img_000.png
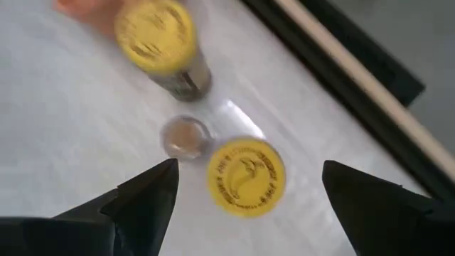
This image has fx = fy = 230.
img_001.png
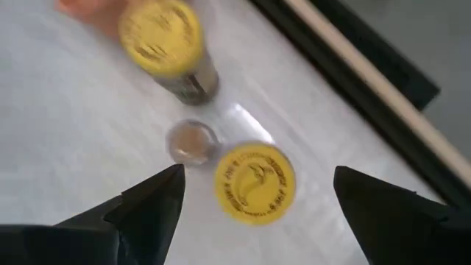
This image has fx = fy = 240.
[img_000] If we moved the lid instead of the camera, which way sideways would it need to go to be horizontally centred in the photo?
Right.
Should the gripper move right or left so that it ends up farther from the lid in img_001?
Right.
